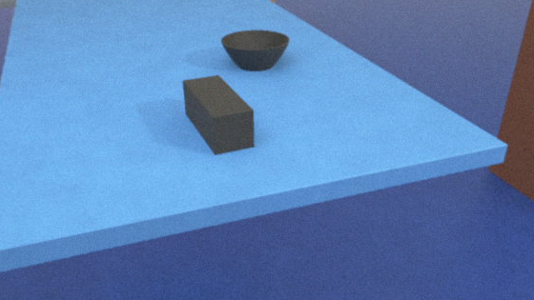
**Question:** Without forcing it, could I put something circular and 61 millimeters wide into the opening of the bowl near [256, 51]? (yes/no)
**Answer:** yes

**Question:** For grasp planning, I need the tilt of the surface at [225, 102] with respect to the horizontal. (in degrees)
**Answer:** 0

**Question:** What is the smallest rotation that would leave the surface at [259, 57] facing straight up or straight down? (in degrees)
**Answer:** 61

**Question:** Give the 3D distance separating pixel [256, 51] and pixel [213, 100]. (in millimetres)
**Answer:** 240

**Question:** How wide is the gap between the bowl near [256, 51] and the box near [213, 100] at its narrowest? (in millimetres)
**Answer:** 142

